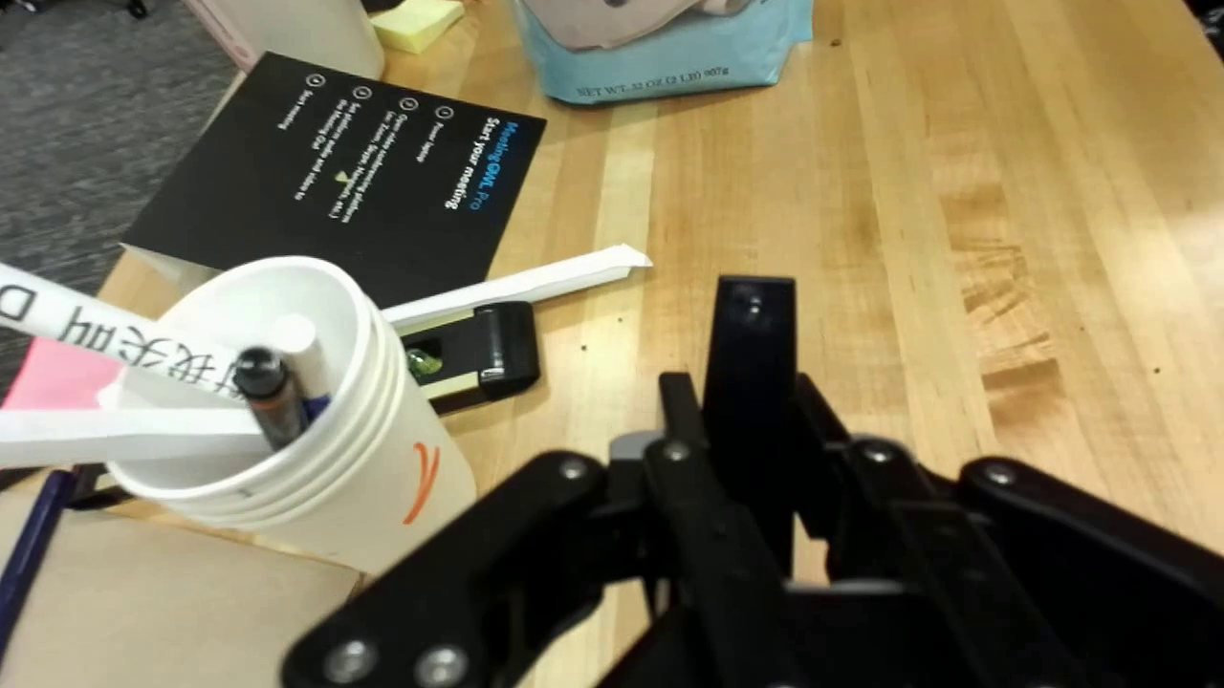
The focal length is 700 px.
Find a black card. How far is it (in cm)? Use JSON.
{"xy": [382, 190], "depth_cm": 37.9}
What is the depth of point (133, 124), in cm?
295.5
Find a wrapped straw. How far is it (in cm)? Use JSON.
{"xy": [536, 280], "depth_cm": 32.6}
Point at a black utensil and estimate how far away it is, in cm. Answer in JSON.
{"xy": [754, 326], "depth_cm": 15.2}
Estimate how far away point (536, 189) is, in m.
0.391
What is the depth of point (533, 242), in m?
0.368
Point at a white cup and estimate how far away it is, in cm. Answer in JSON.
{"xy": [410, 477], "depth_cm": 22.7}
